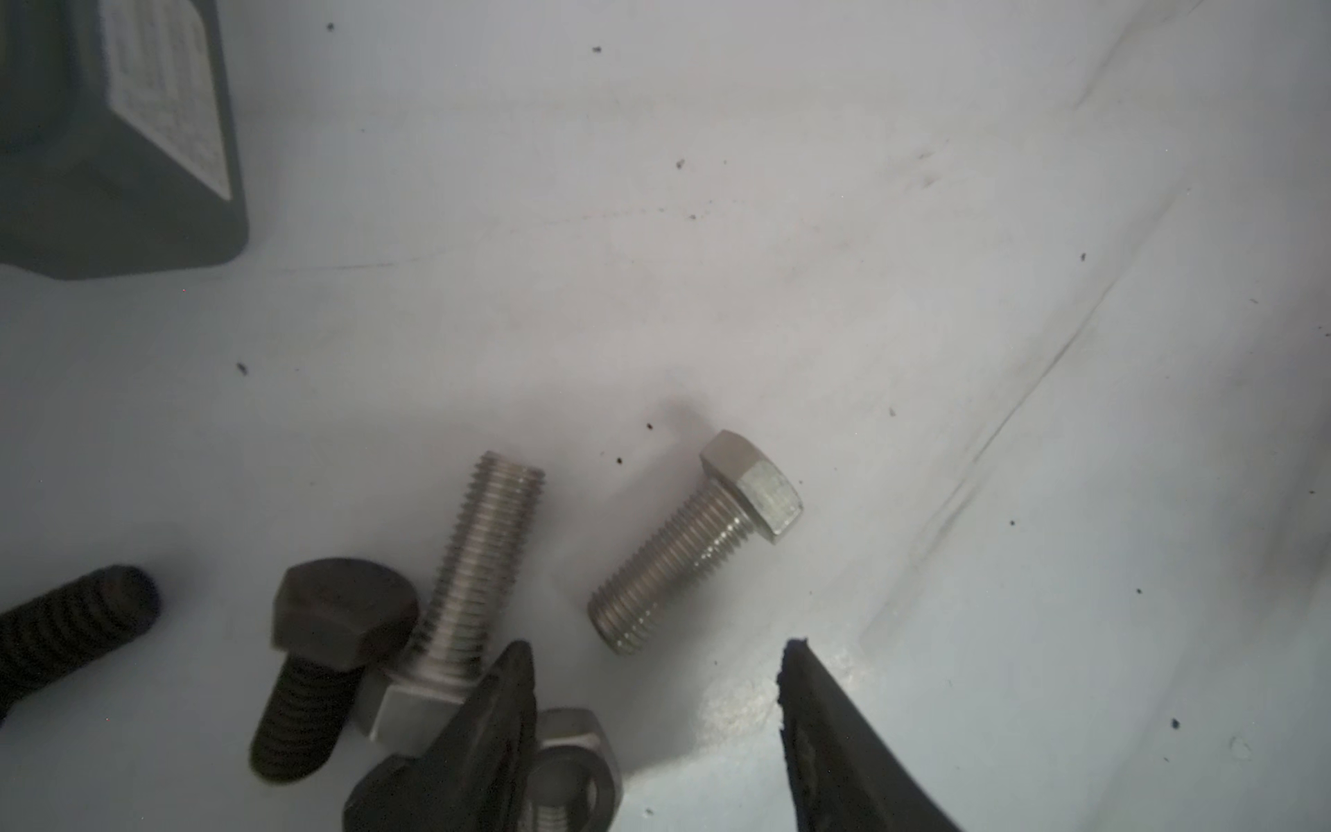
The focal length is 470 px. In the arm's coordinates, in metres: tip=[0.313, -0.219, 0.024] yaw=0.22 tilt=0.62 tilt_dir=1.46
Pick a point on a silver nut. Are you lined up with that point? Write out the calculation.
Silver nut: at (569, 763)
Going straight down, the gripper lands at: (637, 642)
Offset right in the picture ~ -0.016 m
Offset up in the picture ~ -0.018 m
Picture right, in the arm's axes = (cos(yaw), sin(yaw)) = (cos(0.22), sin(0.22)) = (0.976, 0.218)
Picture up, in the arm's axes = (-sin(yaw), cos(yaw)) = (-0.218, 0.976)
Move = offset right * picture right + offset up * picture up = -0.016 * (0.976, 0.218) + (-0.018) * (-0.218, 0.976) = (-0.012, -0.021) m
Goal = tip + move = (0.313, -0.219) + (-0.012, -0.021) = (0.301, -0.240) m
Length of the move = sqrt((-0.012)**2 + (-0.021)**2) = 0.024 m
Lined up (within 0.02 m)? 0.024 >= 0.02, so no
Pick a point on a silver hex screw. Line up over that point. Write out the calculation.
Silver hex screw: at (695, 539)
Going straight down, the gripper lands at: (637, 642)
Offset right in the picture ~ 0.010 m
Offset up in the picture ~ 0.025 m
Picture right, in the arm's axes = (cos(yaw), sin(yaw)) = (cos(0.22), sin(0.22)) = (0.976, 0.218)
Picture up, in the arm's axes = (-sin(yaw), cos(yaw)) = (-0.218, 0.976)
Move = offset right * picture right + offset up * picture up = 0.010 * (0.976, 0.218) + 0.025 * (-0.218, 0.976) = (0.004, 0.027) m
Goal = tip + move = (0.313, -0.219) + (0.004, 0.027) = (0.317, -0.192) m
Length of the move = sqrt(0.004**2 + 0.027**2) = 0.027 m
Already lined up (within 0.02 m)? 0.027 >= 0.02, so no
